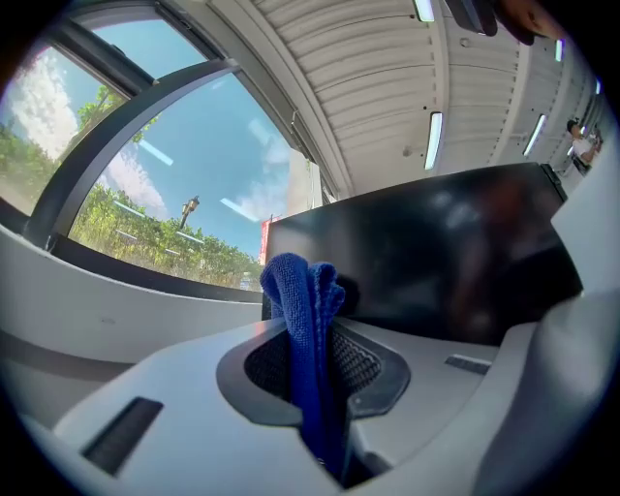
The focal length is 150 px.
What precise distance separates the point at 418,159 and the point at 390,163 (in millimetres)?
629

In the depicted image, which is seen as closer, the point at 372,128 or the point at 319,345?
the point at 319,345

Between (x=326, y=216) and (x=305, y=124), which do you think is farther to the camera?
(x=305, y=124)

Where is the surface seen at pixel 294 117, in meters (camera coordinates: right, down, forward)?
(-0.168, -1.597, 1.493)

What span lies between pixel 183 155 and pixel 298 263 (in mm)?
754

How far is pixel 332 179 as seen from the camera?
8.893 feet

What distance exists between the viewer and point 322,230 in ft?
0.47

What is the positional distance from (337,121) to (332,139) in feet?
1.06

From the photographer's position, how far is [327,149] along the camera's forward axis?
2132 mm

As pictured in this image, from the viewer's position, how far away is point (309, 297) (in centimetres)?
8.4

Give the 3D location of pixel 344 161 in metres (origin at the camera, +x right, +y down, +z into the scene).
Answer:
(0.714, -1.667, 2.645)

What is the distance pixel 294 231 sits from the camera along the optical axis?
15.7 cm

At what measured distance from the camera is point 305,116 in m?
1.63

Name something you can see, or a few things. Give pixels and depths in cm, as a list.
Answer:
- blue cloth (308, 329): 7.6 cm

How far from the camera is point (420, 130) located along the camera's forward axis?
1831mm

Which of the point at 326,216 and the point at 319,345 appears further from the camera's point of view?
the point at 326,216

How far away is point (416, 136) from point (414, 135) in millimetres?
50

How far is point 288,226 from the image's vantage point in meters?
0.16
